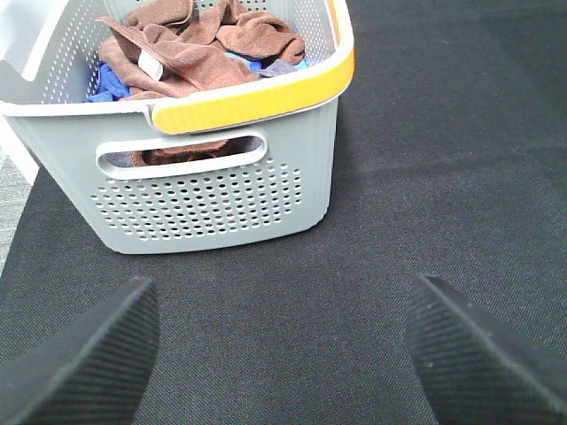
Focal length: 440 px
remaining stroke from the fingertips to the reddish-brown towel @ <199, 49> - 361 mm.
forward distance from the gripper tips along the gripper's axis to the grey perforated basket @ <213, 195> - 237 mm.
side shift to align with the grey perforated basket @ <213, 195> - 53 mm to the left.
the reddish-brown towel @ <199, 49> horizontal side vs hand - Left.
